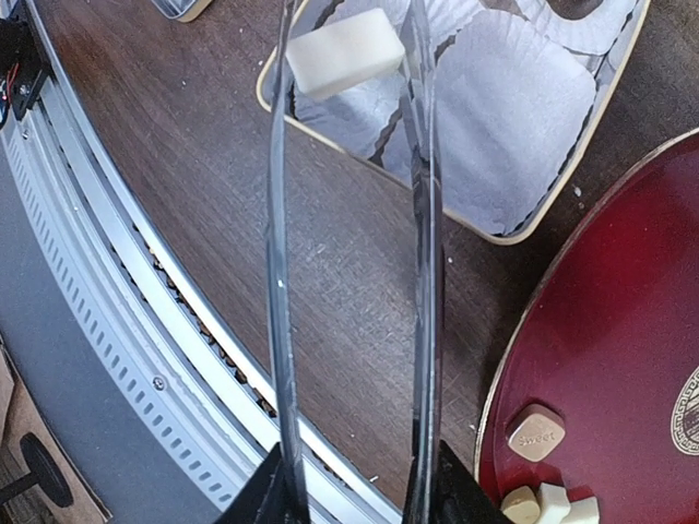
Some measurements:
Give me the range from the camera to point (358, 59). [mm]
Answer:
94
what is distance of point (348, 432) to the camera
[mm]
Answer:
193
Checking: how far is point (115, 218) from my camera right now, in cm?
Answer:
22.2
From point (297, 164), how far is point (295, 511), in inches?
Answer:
6.0
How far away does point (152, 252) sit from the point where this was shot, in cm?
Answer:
22.0
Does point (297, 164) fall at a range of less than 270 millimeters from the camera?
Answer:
yes
